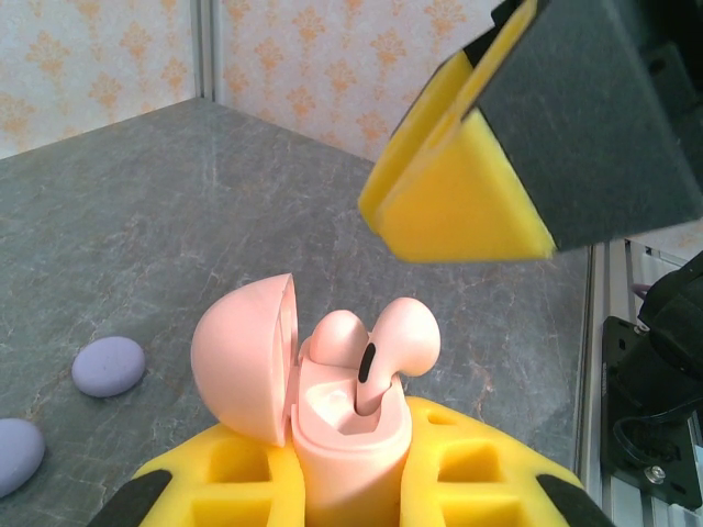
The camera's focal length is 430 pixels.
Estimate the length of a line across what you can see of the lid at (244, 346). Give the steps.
Physical size: about 2.6 cm
Edge pixels: (244, 286), (244, 434)
Size in the image = 434 - 286 = 148 px
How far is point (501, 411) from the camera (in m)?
0.369
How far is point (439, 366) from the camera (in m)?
0.395
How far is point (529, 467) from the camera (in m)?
0.063
